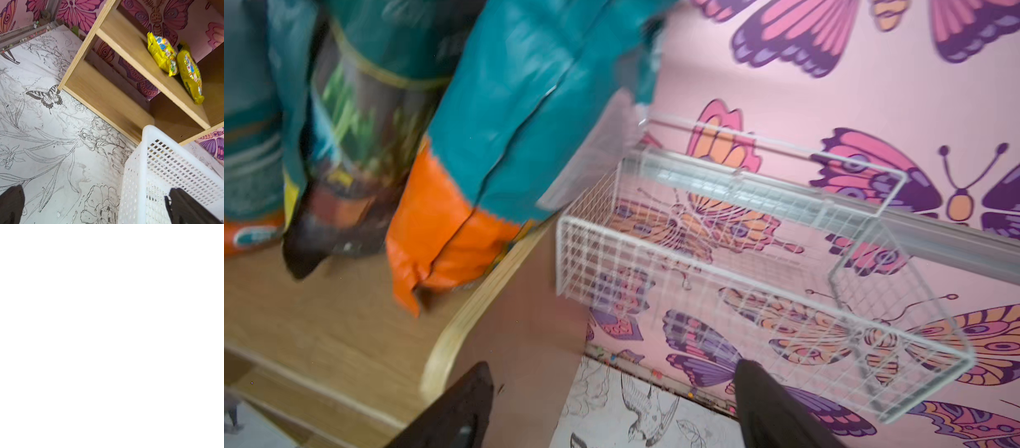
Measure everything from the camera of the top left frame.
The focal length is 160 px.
finger-to-white plastic basket near 146,164 gap: 21cm
